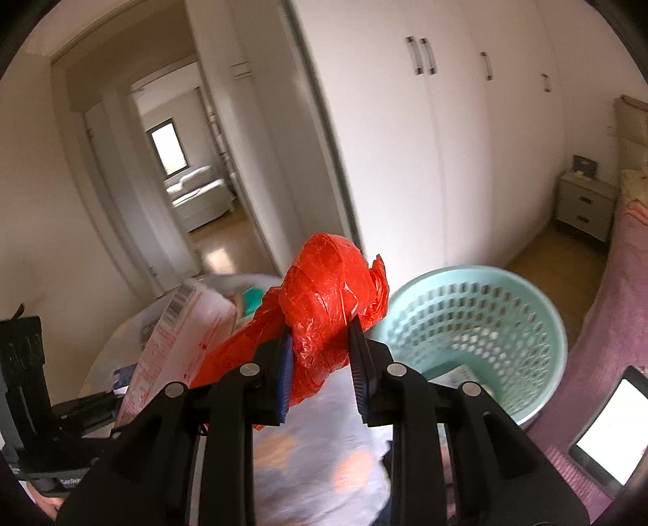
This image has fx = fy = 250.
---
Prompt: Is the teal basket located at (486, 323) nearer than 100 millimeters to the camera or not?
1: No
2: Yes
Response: 1

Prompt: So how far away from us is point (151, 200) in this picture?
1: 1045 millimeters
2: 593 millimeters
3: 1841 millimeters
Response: 3

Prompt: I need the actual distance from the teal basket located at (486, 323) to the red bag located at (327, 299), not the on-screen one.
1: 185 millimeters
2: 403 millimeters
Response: 2

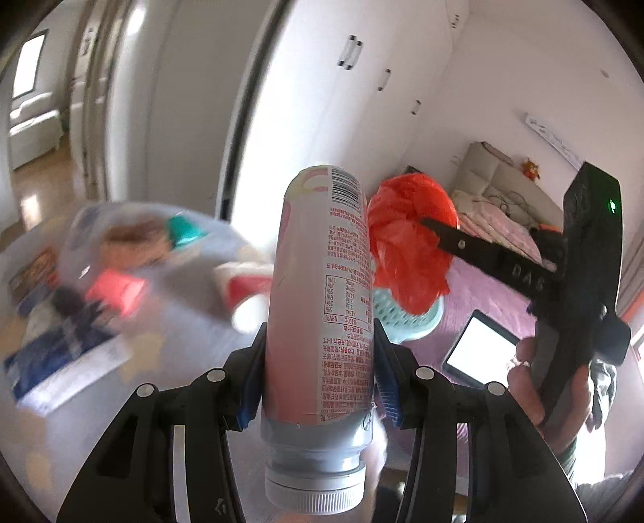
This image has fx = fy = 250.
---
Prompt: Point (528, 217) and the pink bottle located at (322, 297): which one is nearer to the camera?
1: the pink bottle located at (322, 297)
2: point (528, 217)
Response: 1

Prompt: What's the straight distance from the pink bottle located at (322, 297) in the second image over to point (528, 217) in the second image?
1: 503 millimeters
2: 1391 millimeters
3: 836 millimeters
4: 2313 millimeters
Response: 4

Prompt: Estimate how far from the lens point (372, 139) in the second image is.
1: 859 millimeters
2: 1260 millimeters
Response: 2

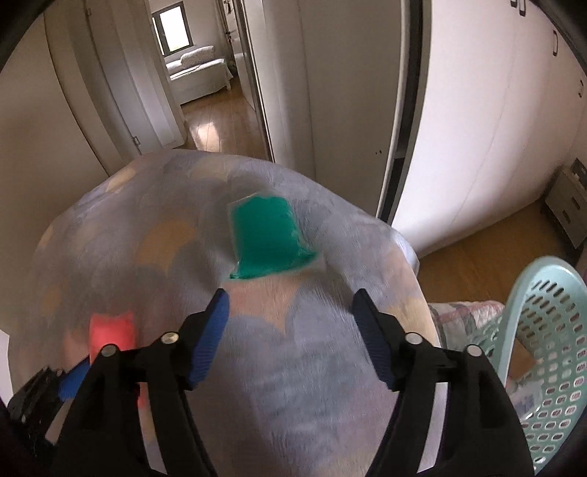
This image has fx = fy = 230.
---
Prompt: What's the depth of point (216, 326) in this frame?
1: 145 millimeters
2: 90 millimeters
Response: 2

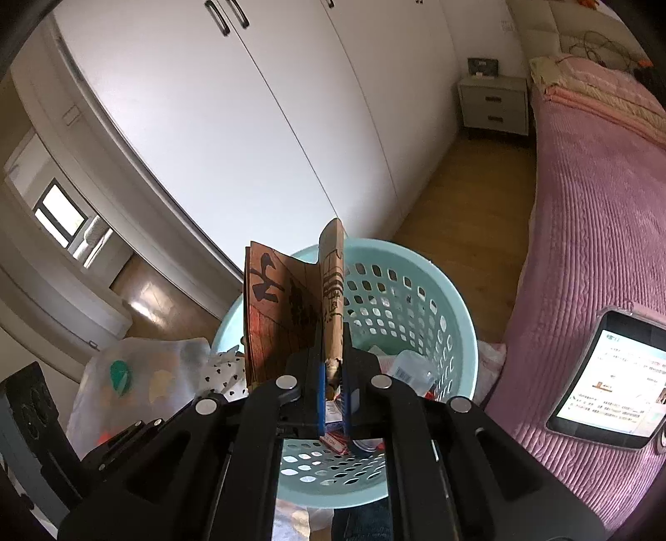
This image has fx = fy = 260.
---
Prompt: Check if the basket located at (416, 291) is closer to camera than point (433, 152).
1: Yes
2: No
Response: 1

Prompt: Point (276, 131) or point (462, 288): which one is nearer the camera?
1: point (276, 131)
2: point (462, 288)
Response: 1

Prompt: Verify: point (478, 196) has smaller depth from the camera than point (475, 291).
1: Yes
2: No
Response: 2

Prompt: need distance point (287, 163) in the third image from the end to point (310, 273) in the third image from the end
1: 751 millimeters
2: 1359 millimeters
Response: 1

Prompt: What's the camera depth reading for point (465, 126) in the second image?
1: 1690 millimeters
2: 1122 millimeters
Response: 1

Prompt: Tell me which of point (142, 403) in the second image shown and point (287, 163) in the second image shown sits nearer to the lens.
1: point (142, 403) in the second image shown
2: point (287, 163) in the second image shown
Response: 1

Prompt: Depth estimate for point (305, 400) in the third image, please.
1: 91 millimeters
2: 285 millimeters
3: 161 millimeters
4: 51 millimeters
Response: 1

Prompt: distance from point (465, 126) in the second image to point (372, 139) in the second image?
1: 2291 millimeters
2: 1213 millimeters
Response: 2

